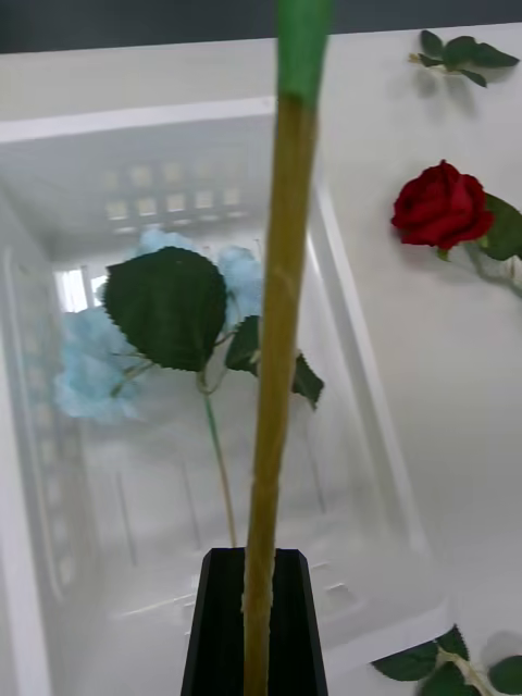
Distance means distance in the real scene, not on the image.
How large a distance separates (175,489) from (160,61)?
0.420 metres

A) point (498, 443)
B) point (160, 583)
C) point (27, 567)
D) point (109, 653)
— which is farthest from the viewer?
point (498, 443)

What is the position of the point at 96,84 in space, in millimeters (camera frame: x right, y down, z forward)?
(-161, -262, 418)

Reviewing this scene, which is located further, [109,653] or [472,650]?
[472,650]

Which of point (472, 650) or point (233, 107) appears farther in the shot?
point (472, 650)

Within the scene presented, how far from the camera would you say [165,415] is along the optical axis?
0.361 m

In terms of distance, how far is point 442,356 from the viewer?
1.367ft

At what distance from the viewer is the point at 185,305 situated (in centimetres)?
24.8

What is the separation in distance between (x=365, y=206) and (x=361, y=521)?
11.98 inches

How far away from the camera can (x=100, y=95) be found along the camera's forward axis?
1.366 feet

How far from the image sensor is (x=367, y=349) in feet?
1.190

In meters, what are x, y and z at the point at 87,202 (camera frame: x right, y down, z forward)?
(-0.134, -0.114, 0.333)

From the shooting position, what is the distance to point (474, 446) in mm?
404

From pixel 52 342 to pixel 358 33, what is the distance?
46.8 cm

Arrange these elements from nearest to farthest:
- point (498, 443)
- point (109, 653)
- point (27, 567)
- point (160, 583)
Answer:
point (27, 567)
point (109, 653)
point (160, 583)
point (498, 443)

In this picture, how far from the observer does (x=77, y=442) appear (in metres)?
0.339

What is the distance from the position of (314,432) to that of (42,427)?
0.215 m

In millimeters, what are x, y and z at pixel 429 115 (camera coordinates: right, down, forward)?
(189, -259, 470)

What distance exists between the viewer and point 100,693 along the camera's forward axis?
0.763ft

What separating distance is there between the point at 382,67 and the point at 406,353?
32.6cm

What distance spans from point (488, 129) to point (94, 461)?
1.761 feet

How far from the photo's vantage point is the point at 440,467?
0.395 meters

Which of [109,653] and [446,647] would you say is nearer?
[109,653]
